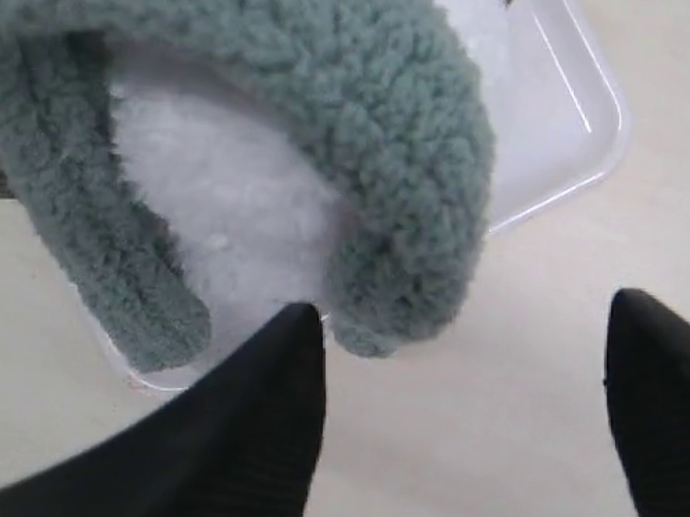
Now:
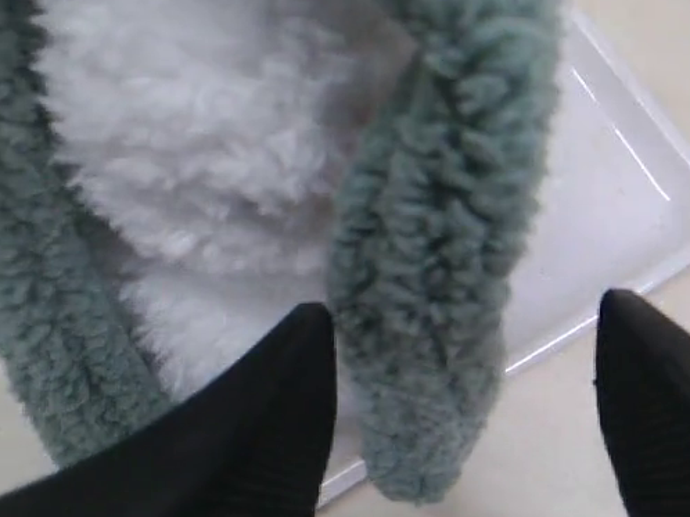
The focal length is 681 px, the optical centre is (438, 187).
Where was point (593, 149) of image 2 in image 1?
[535, 76]
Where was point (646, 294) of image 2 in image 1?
[559, 204]
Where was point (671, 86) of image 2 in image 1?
[611, 19]
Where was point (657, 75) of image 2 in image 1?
[601, 7]
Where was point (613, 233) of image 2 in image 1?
[541, 153]
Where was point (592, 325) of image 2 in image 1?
[513, 227]
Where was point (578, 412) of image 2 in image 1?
[494, 292]
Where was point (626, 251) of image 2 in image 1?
[549, 169]
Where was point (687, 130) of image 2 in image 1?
[618, 63]
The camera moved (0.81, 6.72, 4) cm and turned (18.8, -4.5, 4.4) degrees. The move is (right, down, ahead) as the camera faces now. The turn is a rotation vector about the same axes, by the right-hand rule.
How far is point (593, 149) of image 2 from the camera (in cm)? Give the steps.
Match in image 1: (535, 76)
Lens distortion: small
Corrected for the turn = (535, 76) rotated by (-18.8, 4.5, -4.4) degrees = (590, 292)
Parallax in y = 292 − 149 = 143 px
Pixels from centre = 292 − 187 = 105 px
Depth = (focal length × move down − pixels from centre × move ahead) / parallax = (681 × 6.72 − 105 × 4) / 143 = (4576.32 − 420) / 143 = 4156.32 / 143 = 29.1 cm
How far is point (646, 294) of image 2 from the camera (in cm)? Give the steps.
Match in image 1: (559, 204)
Lens distortion: small
Corrected for the turn = (559, 204) rotated by (-18.8, 4.5, -4.4) degrees = (635, 428)
Parallax in y = 428 − 294 = 134 px
Pixels from centre = 428 − 187 = 241 px
Depth = (focal length × move down − pixels from centre × move ahead) / parallax = (681 × 6.72 − 241 × 4) / 134 = (4576.32 − 964) / 134 = 3612.32 / 134 = 27.0 cm
